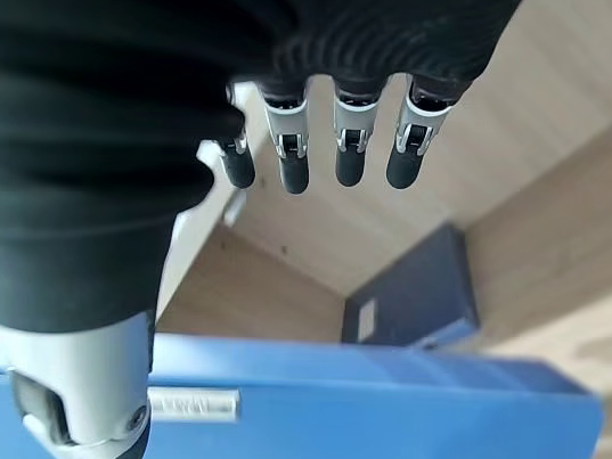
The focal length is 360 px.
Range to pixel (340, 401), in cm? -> Roughly 12.9 cm.
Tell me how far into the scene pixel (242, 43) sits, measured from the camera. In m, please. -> Roughly 0.055 m.
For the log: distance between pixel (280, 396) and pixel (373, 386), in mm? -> Roughly 35 mm.
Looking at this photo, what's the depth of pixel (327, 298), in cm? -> Roughly 78.5 cm.
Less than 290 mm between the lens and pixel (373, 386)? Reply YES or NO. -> YES.
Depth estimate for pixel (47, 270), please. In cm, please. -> Roughly 5.3 cm.
